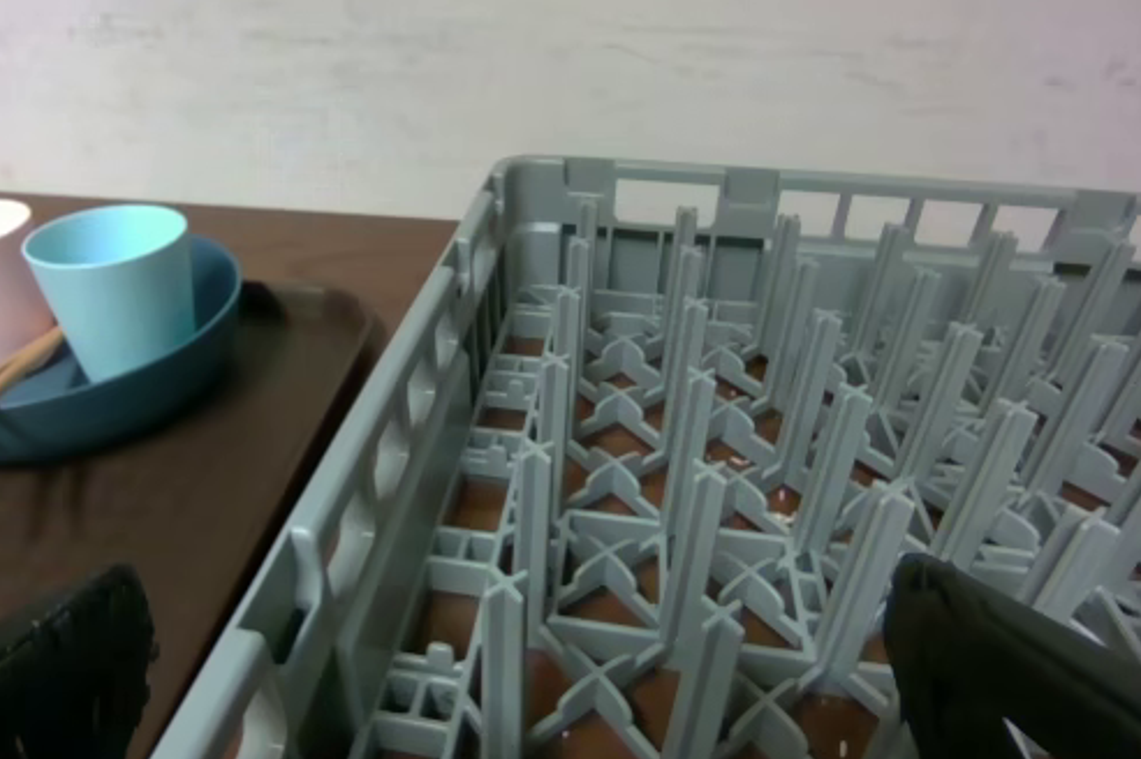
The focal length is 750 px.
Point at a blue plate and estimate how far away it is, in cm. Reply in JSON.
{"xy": [61, 415], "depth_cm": 33.4}
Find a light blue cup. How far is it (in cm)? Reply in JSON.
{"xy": [114, 274], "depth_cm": 35.1}
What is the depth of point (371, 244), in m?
0.58
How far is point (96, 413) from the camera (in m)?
0.34
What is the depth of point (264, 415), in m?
0.39
